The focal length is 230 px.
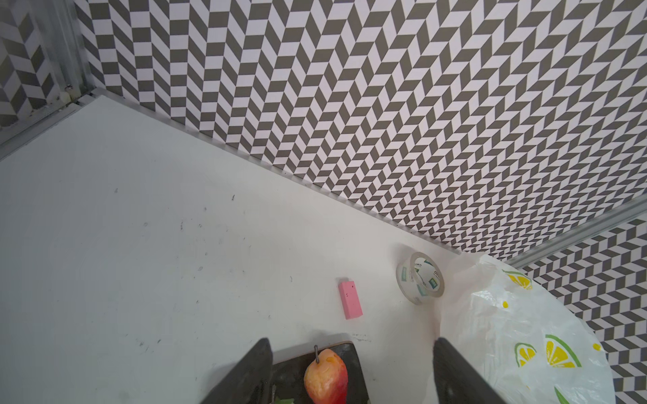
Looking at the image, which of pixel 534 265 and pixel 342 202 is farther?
pixel 534 265

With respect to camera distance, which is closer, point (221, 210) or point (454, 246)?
point (221, 210)

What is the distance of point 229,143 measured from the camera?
0.459 metres

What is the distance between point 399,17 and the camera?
323 millimetres

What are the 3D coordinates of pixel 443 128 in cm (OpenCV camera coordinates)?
(19.7, -16.5, 44.7)

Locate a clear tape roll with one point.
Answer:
(420, 278)

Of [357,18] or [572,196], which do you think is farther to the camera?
[572,196]

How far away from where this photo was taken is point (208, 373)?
0.886ft

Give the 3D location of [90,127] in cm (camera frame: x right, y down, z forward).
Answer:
(-39.6, -13.2, 35.2)

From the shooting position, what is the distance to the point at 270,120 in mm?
428

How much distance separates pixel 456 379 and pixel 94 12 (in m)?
0.554

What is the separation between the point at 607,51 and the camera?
0.354 meters

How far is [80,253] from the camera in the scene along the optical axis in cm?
26.8

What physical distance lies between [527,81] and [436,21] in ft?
0.638

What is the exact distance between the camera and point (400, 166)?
0.510 metres

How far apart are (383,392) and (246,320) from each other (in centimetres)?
24.7

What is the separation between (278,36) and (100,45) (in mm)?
270

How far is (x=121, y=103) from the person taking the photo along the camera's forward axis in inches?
15.76
